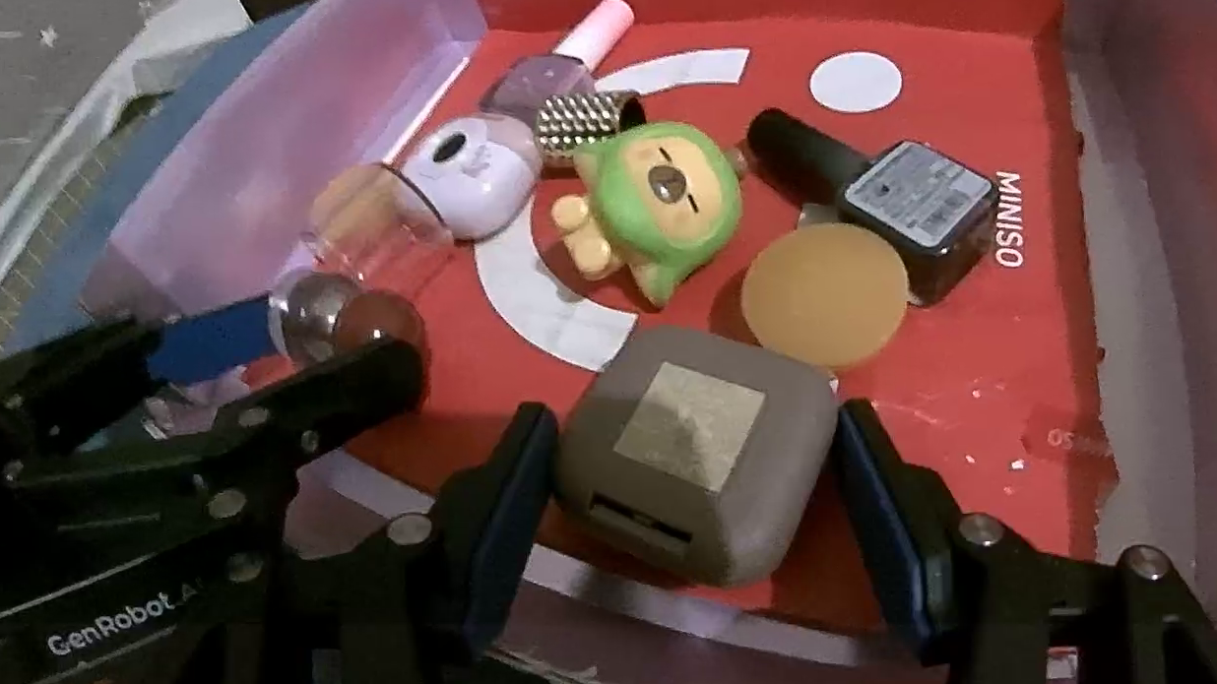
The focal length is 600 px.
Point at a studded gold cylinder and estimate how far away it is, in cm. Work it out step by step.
Position in the image: (572, 120)
Endpoints: (537, 142), (630, 92)
Size in the image = sqrt((630 - 537)^2 + (142 - 92)^2) = 106 px
Physical size ≈ 3.4 cm
Distance = focal length * physical size / size in the image = 600 * 3.4 / 106 = 19.2 cm
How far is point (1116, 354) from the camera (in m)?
0.121
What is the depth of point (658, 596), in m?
0.112
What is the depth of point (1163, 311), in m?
0.124
